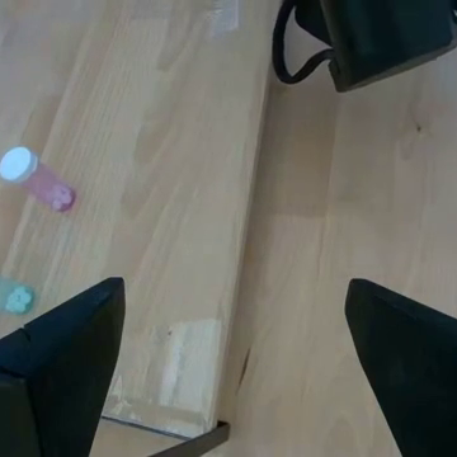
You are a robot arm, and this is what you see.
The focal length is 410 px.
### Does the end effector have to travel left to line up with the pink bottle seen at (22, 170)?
Yes.

